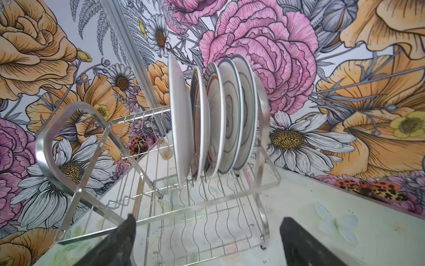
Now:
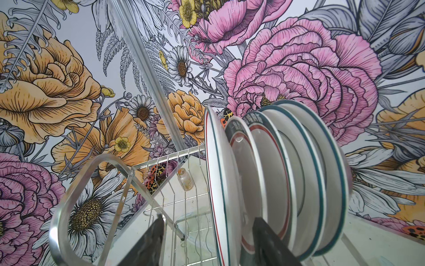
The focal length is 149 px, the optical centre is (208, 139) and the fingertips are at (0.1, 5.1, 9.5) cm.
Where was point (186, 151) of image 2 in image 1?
[160, 109]
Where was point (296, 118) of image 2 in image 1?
[235, 66]
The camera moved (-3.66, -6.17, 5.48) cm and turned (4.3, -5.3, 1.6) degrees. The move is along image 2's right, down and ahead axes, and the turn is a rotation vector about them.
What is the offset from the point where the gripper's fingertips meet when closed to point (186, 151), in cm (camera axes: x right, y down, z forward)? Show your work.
Match in image 1: (160, 109)
Lens distortion: small, but non-square pixels can throw off triangulation
Depth by eye ≈ 32.5 cm
Right of the camera = (x - centre x) * depth / focal length = (186 - 208) * 32.5 / 149 = -4.8 cm
Down from the camera = (y - centre y) * depth / focal length = (151 - 139) * 32.5 / 149 = 2.6 cm
From the fingertips = (right, down, depth) - fingertips = (-4.8, 2.6, 32.5) - (0.1, 5.1, 9.5) = (-4.9, -2.5, 23.0) cm
Would closing now pinch that exact spot? no
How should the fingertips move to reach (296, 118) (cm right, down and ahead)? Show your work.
Match in image 1: (235, 66)
Lens distortion: small
With the camera's turn undone = (235, 66) rotated by (-4.3, 5.3, -1.6) degrees = (246, 77)
Parallax in x = 246 - 296 = -50 px
Pixels from centre = 246 - 208 = 38 px
Depth = (focal length * move right - pixels from centre * move ahead) / parallax = (149 * (-3.66) - 38 * 5.48) / (-50) = (-545.34 - 208.24) / (-50) = -753.58 / (-50) = 15.1 cm
Right of the camera = (x - centre x) * depth / focal length = (296 - 208) * 15.1 / 149 = 8.9 cm
Down from the camera = (y - centre y) * depth / focal length = (118 - 139) * 15.1 / 149 = -2.1 cm
From the fingertips = (right, down, depth) - fingertips = (8.9, -2.1, 15.1) - (0.1, 5.1, 9.5) = (8.8, -7.2, 5.6) cm
Would closing now pinch that exact spot? no
